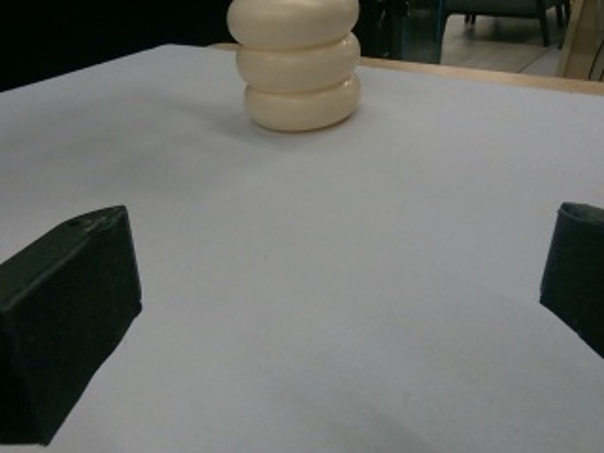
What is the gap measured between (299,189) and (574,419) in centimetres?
18.6

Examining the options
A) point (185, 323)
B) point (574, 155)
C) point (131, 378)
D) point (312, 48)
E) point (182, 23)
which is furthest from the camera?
point (182, 23)

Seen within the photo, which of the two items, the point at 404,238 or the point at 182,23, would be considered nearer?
the point at 404,238

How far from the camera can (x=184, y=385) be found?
0.519 feet

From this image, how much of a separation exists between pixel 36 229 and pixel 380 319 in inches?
8.81

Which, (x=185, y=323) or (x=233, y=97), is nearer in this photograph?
(x=185, y=323)

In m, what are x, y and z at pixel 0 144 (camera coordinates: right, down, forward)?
(-0.289, -0.079, 0.397)

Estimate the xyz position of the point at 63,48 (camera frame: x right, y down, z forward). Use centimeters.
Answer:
(-41.3, -30.9, 71.3)

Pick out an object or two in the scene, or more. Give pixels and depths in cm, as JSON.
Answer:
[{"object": "holder", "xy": [299, 61], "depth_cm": 30.4}]

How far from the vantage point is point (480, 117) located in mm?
329

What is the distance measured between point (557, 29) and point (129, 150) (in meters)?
4.062

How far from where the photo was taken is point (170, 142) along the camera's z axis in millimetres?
355

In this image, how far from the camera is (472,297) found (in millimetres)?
177

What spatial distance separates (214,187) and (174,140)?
0.336ft

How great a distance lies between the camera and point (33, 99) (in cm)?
51.8

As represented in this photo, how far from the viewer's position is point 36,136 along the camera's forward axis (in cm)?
40.3

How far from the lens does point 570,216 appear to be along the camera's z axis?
0.278 feet

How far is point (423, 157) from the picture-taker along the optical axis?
0.931ft
